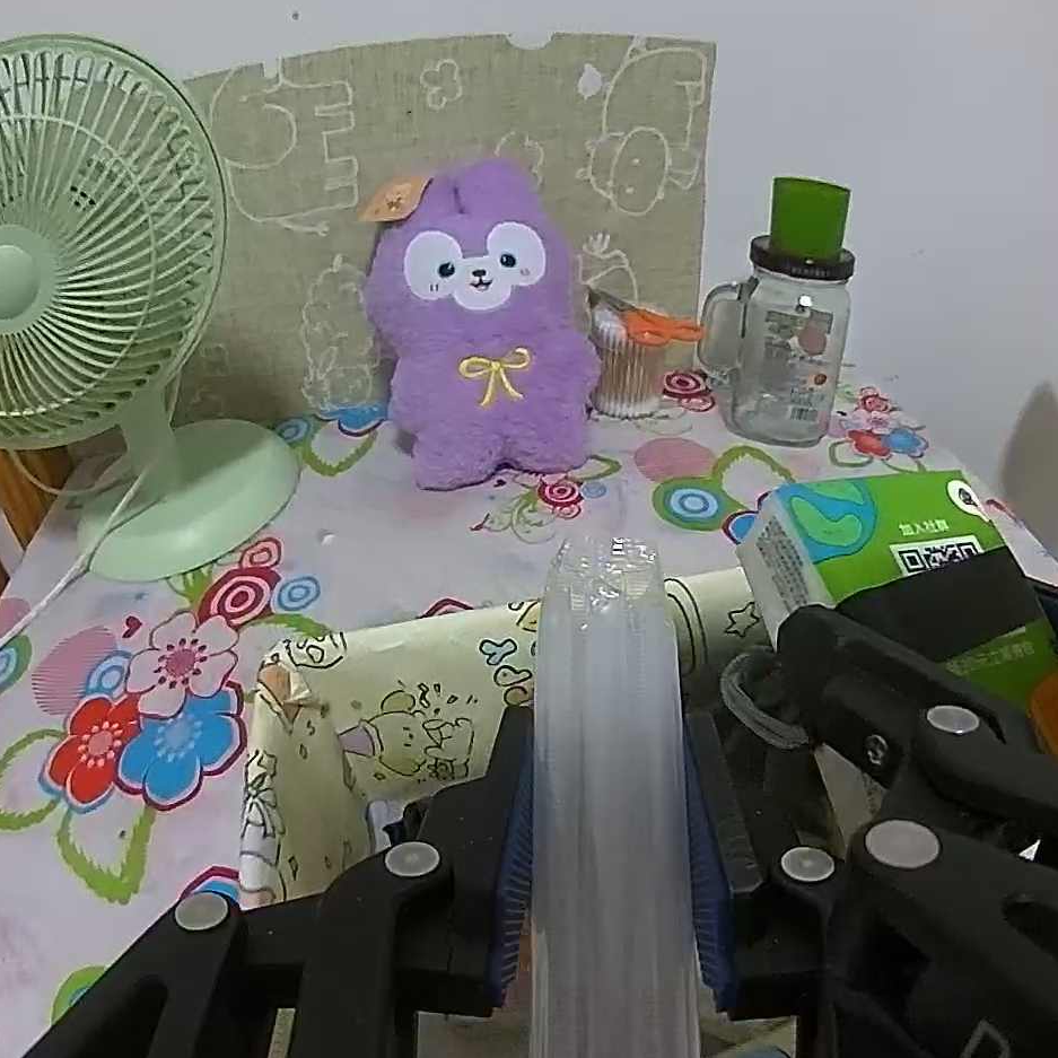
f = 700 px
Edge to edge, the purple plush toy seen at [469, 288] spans 12.1 cm.
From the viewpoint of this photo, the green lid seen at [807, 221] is 39.5 cm away.
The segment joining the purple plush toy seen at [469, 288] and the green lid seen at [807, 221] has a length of 21.9 cm.
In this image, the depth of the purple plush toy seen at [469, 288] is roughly 40.2 cm.
